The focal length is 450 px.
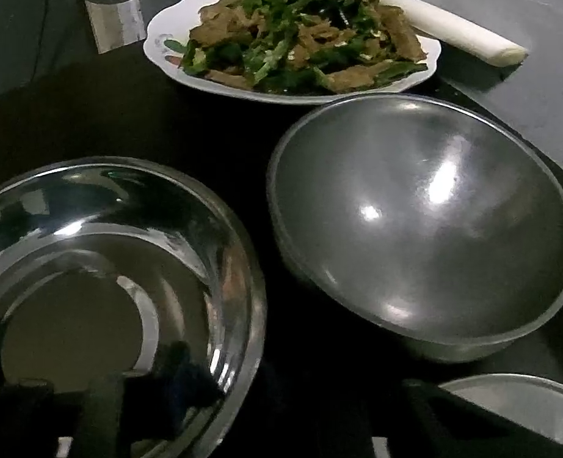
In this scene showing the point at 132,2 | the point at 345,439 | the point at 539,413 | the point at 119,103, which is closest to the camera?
the point at 345,439

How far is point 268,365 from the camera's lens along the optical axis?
0.169m

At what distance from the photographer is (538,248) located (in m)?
0.160

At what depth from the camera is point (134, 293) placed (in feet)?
0.583

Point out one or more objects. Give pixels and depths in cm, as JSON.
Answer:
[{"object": "white plate", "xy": [162, 53], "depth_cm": 26.4}, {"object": "larger matte steel bowl", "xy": [422, 224], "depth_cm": 19.9}, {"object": "white leek stalk", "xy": [459, 27], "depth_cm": 25.9}]

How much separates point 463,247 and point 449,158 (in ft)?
0.131

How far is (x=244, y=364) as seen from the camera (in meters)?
0.133

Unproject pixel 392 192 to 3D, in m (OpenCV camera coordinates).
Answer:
(0.050, -0.016, 0.202)

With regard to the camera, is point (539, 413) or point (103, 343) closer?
point (539, 413)

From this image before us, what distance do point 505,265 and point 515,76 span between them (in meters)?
0.159

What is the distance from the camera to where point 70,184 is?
0.187 m

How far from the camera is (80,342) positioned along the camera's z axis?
0.163m

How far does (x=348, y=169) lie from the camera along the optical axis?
0.646ft

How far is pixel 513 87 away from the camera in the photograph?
0.867ft

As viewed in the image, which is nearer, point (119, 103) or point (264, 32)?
point (264, 32)

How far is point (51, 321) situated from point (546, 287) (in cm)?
19.1

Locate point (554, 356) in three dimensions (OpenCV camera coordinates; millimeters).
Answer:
(123, 54, 172)

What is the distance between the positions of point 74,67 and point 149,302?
0.784 ft
